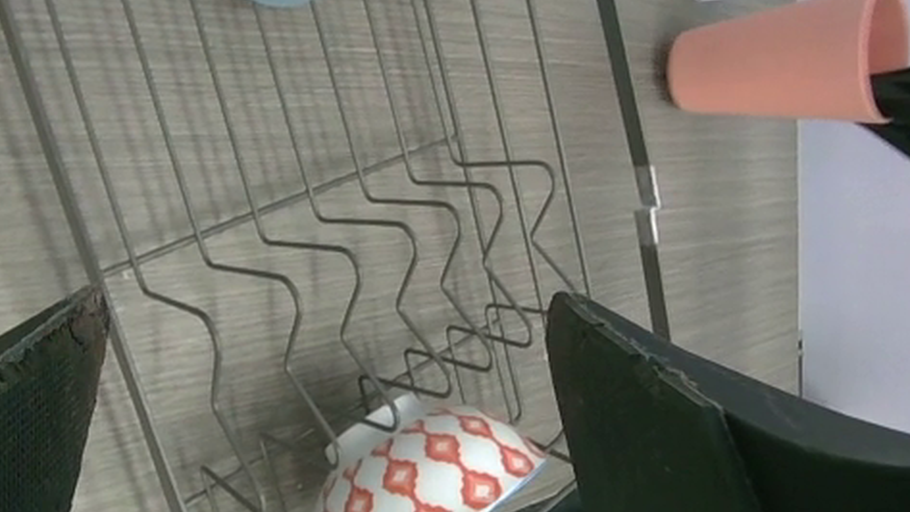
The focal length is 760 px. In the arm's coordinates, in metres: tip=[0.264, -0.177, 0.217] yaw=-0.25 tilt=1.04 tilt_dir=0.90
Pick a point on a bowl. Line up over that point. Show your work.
Bowl: at (403, 491)
Where the gripper would land: (61, 268)
Offset right in the picture: about 0.102 m
Offset up in the picture: about -0.085 m
Picture right, in the arm's axes = (cos(yaw), sin(yaw)) = (cos(-0.25), sin(-0.25)) = (0.969, -0.247)
Picture up, in the arm's axes = (-sin(yaw), cos(yaw)) = (0.247, 0.969)
Move = offset right * picture right + offset up * picture up = 0.102 * (0.969, -0.247) + (-0.085) * (0.247, 0.969) = (0.078, -0.108) m
Target = tip + move = (0.264, -0.177) + (0.078, -0.108) = (0.342, -0.285) m
Distance to move = sqrt(0.078^2 + (-0.108)^2) = 0.133 m
Already lined up (within 0.02 m)? 0.133 >= 0.02, so no
